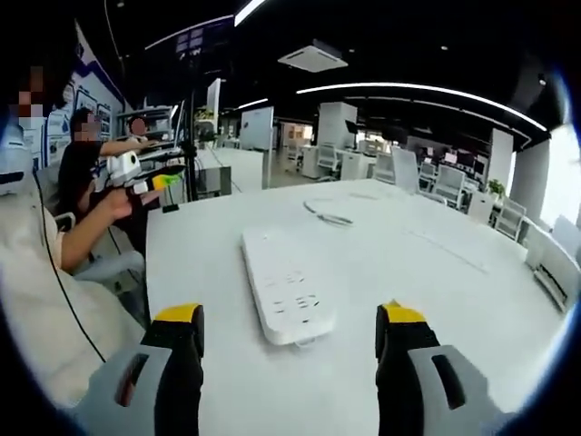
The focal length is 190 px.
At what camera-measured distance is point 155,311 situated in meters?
0.171

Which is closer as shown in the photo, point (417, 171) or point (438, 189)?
point (417, 171)

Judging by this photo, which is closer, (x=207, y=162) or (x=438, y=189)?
(x=207, y=162)

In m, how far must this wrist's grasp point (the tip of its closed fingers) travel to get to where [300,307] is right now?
0.055

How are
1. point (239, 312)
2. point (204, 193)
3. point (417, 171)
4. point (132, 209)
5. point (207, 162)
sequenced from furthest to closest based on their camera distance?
point (204, 193), point (207, 162), point (417, 171), point (132, 209), point (239, 312)

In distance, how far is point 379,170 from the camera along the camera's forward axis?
3.268 m

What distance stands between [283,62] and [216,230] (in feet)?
11.469

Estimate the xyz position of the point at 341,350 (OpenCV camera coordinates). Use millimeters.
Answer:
(54, 133, 161)

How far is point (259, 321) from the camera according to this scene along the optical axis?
0.630 ft

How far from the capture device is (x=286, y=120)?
558.8cm

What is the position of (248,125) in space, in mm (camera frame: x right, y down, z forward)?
(-617, -1422, 2555)

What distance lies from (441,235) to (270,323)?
0.545 m

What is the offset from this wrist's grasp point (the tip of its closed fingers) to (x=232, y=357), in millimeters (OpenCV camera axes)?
(-66, 75, 17)

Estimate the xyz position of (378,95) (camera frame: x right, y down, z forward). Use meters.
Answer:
(2.427, -3.455, 4.029)

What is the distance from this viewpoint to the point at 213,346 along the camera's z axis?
5.96 inches

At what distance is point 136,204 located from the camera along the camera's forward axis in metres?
0.349

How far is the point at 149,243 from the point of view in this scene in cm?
29.9

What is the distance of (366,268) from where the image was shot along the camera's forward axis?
298 millimetres

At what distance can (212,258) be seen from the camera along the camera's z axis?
0.953 feet

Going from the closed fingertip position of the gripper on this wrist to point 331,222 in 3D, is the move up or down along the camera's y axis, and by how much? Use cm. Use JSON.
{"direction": "up", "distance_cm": 5.1}

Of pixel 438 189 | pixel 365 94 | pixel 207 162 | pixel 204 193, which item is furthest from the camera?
pixel 365 94

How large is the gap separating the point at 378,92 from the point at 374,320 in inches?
225.61

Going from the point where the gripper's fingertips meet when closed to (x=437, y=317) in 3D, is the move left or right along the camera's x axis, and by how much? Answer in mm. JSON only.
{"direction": "right", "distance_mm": 198}

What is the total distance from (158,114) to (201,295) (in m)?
5.084

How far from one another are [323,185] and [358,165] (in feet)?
9.455

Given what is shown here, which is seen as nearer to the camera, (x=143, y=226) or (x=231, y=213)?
(x=231, y=213)

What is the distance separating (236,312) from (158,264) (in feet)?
0.536
